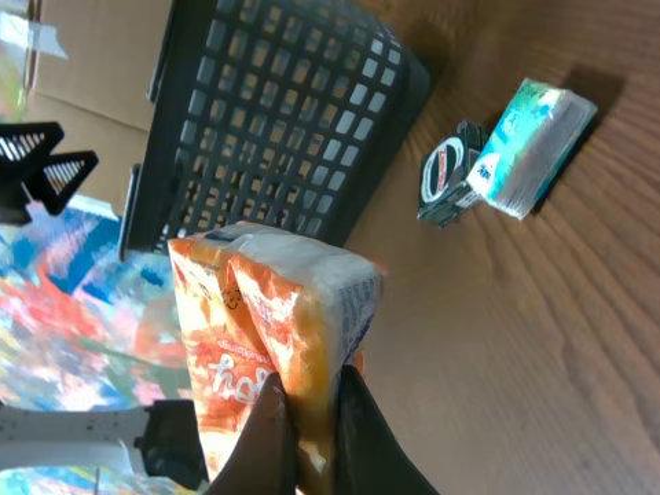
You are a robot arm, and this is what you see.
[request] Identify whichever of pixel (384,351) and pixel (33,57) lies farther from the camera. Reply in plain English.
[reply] Comparing pixel (33,57) and pixel (384,351), the more distant object is pixel (33,57).
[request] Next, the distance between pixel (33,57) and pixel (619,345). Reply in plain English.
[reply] As the crow flies, pixel (33,57) to pixel (619,345) is 101.9 centimetres.
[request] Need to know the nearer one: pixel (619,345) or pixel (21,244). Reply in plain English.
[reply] Comparing pixel (619,345) with pixel (21,244), the nearer to the camera is pixel (619,345).
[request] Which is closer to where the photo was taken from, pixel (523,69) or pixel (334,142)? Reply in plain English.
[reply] When pixel (523,69) and pixel (334,142) are compared by distance to the camera, the closer is pixel (523,69).
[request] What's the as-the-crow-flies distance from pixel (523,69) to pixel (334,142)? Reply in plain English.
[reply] Between pixel (523,69) and pixel (334,142), the distance is 21.9 centimetres.
